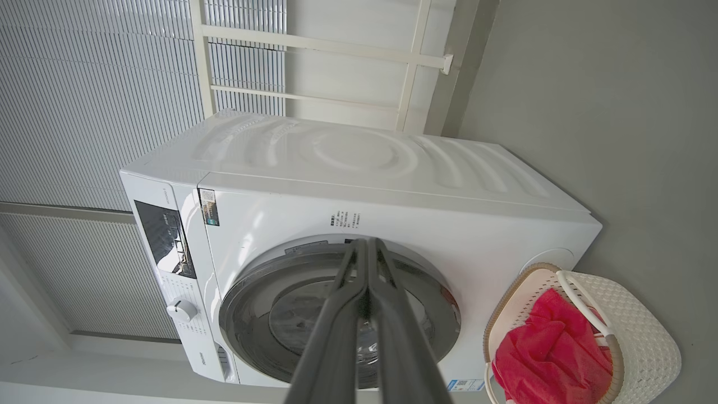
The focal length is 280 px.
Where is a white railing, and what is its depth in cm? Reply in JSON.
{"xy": [412, 58], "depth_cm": 115.4}
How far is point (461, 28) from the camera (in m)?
1.056
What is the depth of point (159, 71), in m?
1.177
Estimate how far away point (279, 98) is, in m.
1.238
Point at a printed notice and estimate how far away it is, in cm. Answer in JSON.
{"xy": [345, 219], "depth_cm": 46.0}
